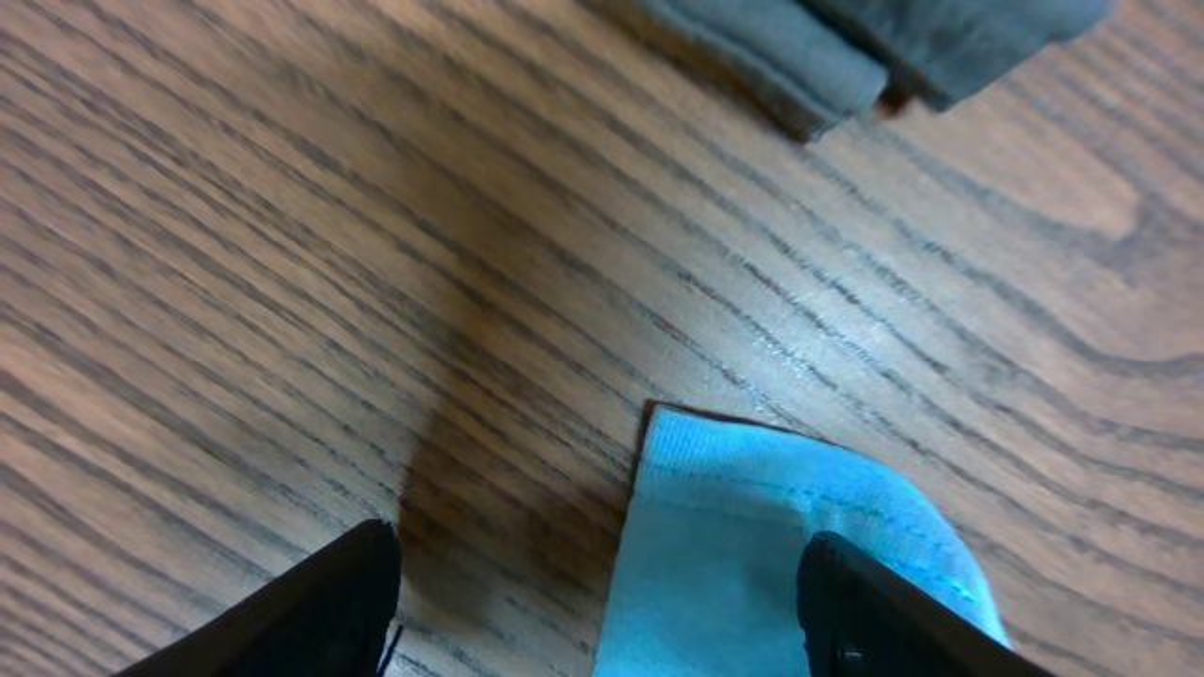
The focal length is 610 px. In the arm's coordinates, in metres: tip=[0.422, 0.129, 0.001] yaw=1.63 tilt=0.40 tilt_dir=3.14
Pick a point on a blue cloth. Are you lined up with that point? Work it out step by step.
Blue cloth: at (745, 488)
Where the gripper would land: (597, 538)
Offset right in the image ≈ 0.025 m
Offset up in the image ≈ 0.010 m
Image right, in the arm's axes = (cos(yaw), sin(yaw)) = (cos(1.63), sin(1.63)) = (-0.059, 0.998)
Image up, in the arm's axes = (-sin(yaw), cos(yaw)) = (-0.998, -0.059)
Move = offset right × image right + offset up × image up = 0.025 × (-0.059, 0.998) + 0.010 × (-0.998, -0.059) = (-0.011, 0.024) m
Goal = tip + move = (0.422, 0.129) + (-0.011, 0.024) = (0.411, 0.153) m
Length of the move = √((-0.011)² + 0.024²) = 0.026 m
Lined up (within 0.02 m)? 0.026 ≥ 0.02, so no
